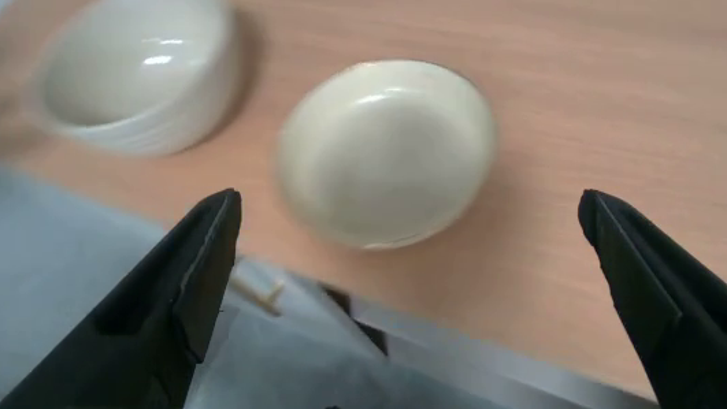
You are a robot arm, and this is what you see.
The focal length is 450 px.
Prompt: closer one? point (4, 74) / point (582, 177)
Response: Point (582, 177).

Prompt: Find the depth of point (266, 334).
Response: 43.1 inches.

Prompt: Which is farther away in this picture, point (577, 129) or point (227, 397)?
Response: Point (227, 397).

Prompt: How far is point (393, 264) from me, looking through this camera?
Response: 10.6 inches.

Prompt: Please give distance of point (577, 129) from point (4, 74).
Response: 21.2 inches.

